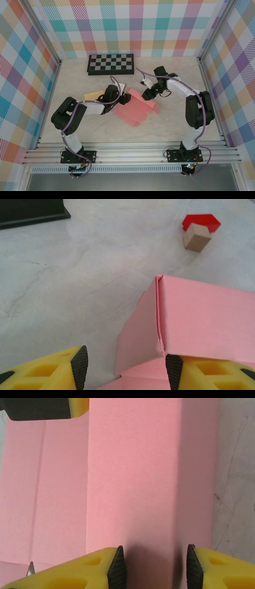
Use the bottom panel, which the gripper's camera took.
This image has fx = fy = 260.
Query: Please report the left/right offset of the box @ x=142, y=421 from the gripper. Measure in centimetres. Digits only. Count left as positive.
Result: +0.5
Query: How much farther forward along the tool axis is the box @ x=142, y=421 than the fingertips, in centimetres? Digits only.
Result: 2.4
